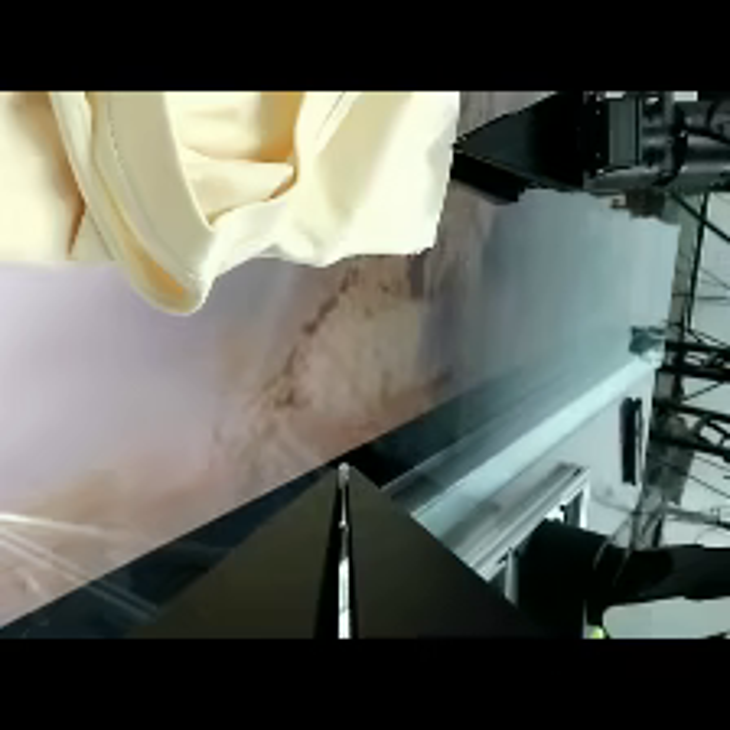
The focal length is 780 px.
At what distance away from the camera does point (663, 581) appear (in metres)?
0.716

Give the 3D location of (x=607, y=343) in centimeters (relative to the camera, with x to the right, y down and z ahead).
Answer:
(35.2, -4.5, 103.0)

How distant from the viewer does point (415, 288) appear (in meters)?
0.578

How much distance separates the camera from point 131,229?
1.010ft

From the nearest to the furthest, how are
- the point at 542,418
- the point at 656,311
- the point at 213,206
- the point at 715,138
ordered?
1. the point at 213,206
2. the point at 715,138
3. the point at 542,418
4. the point at 656,311

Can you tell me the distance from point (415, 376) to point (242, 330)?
0.214 metres

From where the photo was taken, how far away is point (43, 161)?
30.1 cm

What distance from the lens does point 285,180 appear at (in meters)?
0.361

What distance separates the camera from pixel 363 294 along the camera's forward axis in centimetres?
52.0

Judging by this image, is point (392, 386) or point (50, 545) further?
point (392, 386)

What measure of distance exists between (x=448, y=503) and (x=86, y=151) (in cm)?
47.3

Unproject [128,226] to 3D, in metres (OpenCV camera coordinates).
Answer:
(-0.083, -0.060, 0.308)

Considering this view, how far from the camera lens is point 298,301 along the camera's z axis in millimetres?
463

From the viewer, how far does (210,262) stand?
12.16 inches

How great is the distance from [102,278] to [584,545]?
23.58 inches

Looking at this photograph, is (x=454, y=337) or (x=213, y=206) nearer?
(x=213, y=206)

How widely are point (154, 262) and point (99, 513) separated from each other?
129mm

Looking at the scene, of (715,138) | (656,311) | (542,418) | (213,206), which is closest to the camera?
(213,206)

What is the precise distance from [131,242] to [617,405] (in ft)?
3.003

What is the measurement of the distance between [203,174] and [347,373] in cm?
22.2

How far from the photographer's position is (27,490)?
33.6 cm

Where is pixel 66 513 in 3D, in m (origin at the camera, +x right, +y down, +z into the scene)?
(-0.124, 0.062, 0.355)
